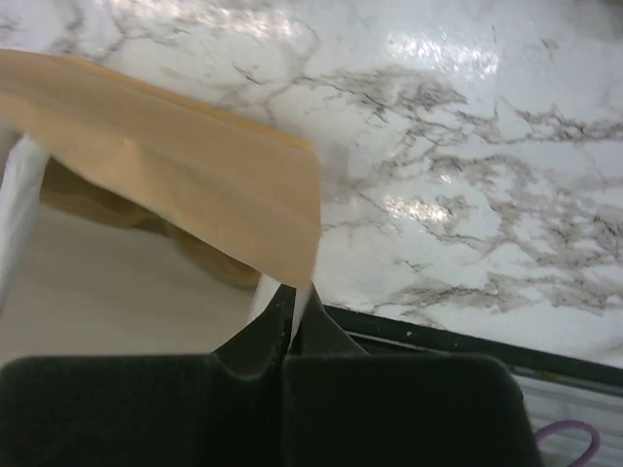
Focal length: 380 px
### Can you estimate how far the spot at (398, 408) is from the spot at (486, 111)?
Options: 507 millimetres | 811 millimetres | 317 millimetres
317 millimetres

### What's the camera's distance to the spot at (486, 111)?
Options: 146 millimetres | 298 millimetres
298 millimetres

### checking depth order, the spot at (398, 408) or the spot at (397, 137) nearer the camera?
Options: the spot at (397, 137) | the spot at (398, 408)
the spot at (398, 408)

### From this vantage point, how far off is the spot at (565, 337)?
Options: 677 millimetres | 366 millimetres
366 millimetres

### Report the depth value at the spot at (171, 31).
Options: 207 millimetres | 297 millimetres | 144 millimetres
297 millimetres

